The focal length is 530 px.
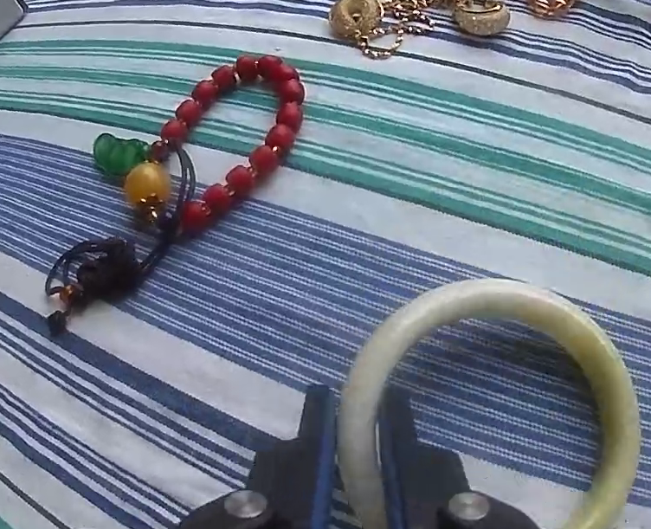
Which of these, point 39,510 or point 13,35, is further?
point 13,35

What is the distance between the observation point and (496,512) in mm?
72

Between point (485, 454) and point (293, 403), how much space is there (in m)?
0.054

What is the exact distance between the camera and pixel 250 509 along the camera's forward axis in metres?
0.074

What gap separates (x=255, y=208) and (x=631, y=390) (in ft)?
0.419

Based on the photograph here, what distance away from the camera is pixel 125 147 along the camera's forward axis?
0.614 feet

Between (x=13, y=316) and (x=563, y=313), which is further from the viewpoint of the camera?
(x=13, y=316)

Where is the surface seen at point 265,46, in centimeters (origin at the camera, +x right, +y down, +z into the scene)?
(-2.6, -9.1, 20.8)

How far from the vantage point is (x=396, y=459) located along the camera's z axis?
0.093m

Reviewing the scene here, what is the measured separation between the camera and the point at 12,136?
22.0 cm

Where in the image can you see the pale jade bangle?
(579,345)

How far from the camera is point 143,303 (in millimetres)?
167

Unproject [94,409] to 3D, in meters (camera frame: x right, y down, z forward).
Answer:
(-0.074, 0.046, 0.155)

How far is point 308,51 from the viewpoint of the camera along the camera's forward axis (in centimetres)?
20.2

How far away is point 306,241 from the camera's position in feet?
0.545

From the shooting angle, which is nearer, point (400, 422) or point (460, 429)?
point (400, 422)

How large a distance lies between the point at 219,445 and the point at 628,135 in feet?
0.550

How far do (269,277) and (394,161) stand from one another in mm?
56
